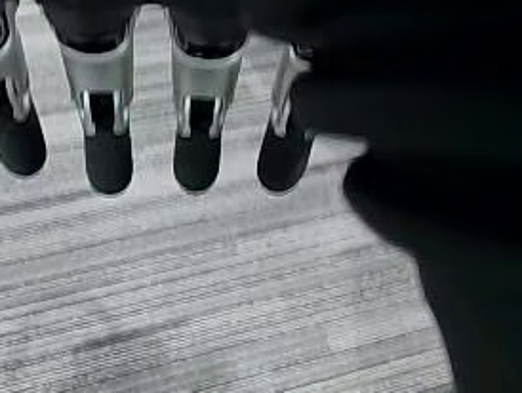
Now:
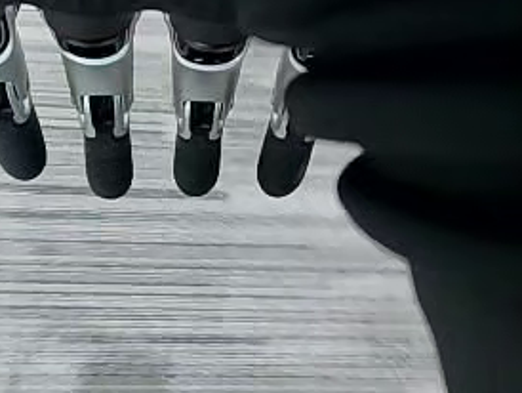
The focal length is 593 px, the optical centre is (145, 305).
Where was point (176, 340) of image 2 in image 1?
[97, 345]
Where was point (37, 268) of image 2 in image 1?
out of view
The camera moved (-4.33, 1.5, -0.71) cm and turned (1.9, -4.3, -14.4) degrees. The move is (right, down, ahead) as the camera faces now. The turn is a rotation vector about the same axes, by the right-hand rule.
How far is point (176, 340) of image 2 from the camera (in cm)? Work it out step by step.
Match in image 1: (97, 345)
Lens distortion: small
Corrected for the turn = (97, 345) rotated by (-1.9, 4.3, 14.4) degrees = (130, 357)
Disparity in x = 130 - 176 = -46 px
Pixels from centre = 130 - 145 = -15 px
Depth = (focal length × move right - pixels from centre × move ahead) / disparity = (593 × (-4.33) - (-15) × (-0.71)) / (-46) = (-2567.69 - 10.65) / (-46) = -2578.34 / (-46) = 56.1 cm
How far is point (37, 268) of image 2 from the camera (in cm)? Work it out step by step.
Match in image 1: out of view, so can't triangulate
Depth by eye ≈ 57.7 cm
